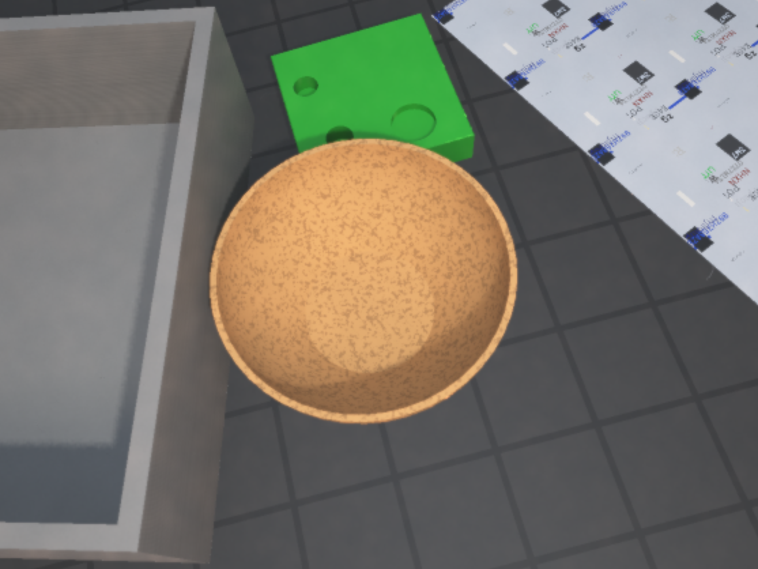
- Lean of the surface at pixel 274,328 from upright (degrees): 40
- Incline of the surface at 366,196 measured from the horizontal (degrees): 55
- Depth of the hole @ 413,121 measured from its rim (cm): 0.4
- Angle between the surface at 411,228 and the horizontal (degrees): 48
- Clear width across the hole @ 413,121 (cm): 2.0
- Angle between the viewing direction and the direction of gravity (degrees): 23
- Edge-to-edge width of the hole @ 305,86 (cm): 1.2
